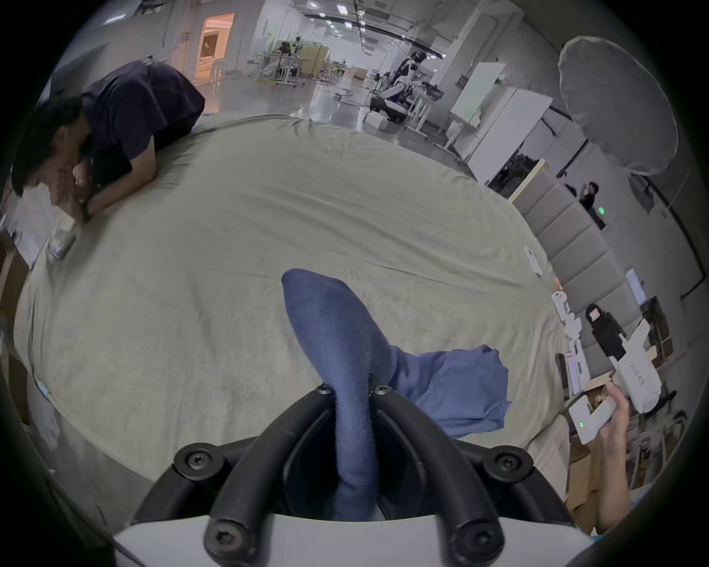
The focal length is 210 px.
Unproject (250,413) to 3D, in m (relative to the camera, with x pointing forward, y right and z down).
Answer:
(0.196, -0.122, 0.150)

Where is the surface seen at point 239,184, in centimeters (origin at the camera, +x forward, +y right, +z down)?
(38.1, -25.0, -21.7)

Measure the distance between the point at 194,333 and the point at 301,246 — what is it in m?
0.215

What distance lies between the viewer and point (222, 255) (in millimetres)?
287

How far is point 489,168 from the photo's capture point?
225.0 centimetres

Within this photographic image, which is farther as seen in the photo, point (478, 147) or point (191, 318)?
point (478, 147)

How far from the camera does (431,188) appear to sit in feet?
2.150

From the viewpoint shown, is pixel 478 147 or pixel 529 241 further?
pixel 478 147

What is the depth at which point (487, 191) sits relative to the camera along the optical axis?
955 millimetres

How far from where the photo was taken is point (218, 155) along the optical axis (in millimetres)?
423

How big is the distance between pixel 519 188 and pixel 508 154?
165.5 cm

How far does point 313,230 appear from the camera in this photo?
0.372 metres

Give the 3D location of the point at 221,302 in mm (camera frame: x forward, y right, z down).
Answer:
(251, -182, 25)

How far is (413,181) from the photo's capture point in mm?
635

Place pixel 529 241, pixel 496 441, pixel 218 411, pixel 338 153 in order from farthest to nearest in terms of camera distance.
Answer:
pixel 529 241 > pixel 338 153 > pixel 496 441 > pixel 218 411

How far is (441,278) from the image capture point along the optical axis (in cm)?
41.6

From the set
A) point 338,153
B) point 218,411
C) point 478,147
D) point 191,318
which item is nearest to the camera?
point 218,411

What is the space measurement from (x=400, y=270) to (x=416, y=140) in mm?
3359

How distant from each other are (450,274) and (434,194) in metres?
0.354

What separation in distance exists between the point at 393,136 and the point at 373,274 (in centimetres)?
297.4

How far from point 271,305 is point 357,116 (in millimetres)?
3559

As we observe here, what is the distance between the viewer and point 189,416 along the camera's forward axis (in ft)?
0.537

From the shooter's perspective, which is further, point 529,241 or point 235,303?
point 529,241
